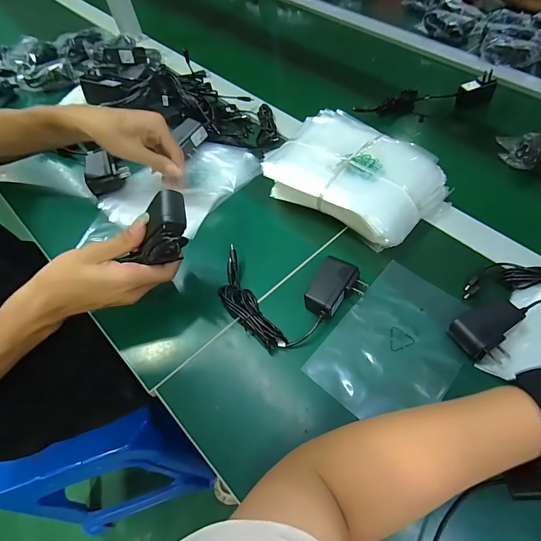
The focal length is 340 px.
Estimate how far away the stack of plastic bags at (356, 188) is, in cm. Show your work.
Edges: (283, 143), (425, 216)
Actual span ≈ 23.0 cm
Span in pixels = √((425 − 283)² + (216 − 143)²) = 160 px
Distance = focal length × actual span / span in pixels = 340 × 23.0 / 160 = 48.9 cm
